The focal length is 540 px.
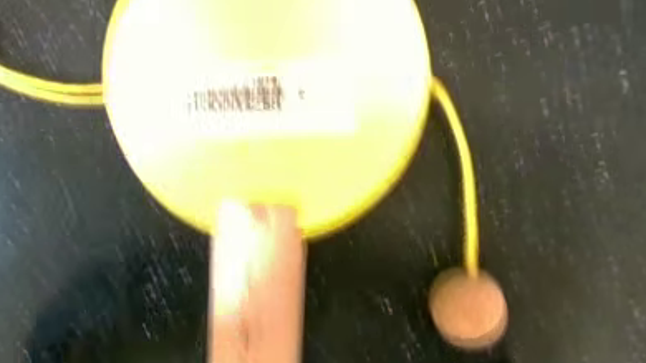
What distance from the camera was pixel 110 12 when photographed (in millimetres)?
95

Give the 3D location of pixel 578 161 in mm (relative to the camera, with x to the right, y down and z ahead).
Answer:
(46, -3, 106)

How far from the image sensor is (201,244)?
10.0 centimetres

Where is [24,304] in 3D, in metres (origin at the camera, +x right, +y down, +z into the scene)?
(-0.060, 0.024, 0.100)

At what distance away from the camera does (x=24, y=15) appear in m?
0.094

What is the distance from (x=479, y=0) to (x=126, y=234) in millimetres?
76

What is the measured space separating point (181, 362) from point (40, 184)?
44 millimetres

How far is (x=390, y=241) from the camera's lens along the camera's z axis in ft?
0.341

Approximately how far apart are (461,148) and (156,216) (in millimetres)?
56

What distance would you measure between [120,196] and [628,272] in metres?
0.097

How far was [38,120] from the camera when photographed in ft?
0.315

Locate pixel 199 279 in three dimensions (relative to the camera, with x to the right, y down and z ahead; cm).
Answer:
(-2.4, 1.9, 10.0)

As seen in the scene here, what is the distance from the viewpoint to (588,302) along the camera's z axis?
0.110 m

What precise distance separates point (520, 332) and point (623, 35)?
0.056m

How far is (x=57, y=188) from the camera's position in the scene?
0.097 metres

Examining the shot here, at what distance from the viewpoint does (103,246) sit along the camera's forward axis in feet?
0.326

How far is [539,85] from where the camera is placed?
0.341 feet
